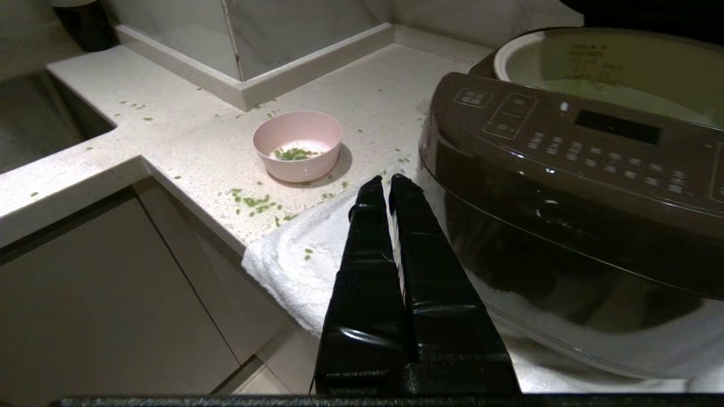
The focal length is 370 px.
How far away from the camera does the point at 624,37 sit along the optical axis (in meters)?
0.386

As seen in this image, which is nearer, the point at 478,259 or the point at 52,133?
the point at 478,259

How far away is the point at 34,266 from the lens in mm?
499

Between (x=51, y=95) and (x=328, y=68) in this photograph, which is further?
(x=51, y=95)

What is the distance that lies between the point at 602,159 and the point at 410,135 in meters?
0.370

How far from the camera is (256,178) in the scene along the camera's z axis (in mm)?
486

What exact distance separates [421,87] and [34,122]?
32.94 inches

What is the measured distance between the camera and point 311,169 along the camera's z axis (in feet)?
1.493

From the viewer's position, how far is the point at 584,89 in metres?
0.425

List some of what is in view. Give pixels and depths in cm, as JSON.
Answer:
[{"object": "bowl", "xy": [297, 144], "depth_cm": 53.0}]

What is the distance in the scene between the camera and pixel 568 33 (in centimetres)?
39.4

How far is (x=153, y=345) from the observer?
0.731 meters

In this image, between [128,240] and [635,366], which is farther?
[128,240]

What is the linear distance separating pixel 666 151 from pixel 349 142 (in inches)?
15.79

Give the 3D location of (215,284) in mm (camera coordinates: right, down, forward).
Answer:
(-316, 164, 777)

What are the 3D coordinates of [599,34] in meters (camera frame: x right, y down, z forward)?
(0.256, -0.187, 0.392)

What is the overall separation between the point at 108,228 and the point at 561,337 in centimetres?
61.0

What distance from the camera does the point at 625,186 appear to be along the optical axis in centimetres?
18.0
